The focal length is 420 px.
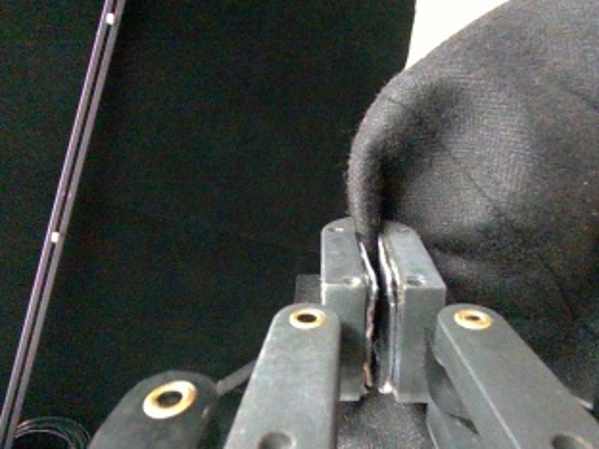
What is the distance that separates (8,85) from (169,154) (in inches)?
13.70

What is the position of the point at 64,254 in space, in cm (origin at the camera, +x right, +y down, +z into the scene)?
(-57.4, 7.3, 106.2)

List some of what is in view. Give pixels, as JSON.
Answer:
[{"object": "bag", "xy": [576, 169]}]

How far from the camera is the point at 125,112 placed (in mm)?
1020

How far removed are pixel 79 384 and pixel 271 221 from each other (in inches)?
27.05

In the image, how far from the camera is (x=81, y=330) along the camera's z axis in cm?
113.5

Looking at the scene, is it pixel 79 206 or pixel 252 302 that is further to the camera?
pixel 252 302

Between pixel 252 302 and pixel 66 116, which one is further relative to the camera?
pixel 252 302

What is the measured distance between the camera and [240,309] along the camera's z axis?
126.7 centimetres

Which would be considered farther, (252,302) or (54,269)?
(252,302)

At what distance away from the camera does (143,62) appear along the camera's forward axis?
3.297ft

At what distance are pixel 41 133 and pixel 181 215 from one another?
0.36 metres

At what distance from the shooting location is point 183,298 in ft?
3.94

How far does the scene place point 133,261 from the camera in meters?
1.13

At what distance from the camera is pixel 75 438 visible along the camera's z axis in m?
1.18

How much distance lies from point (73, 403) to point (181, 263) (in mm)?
490

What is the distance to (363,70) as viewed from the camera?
1.18 m

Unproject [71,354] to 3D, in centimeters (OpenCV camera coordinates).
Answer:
(-60.0, 34.4, 114.5)
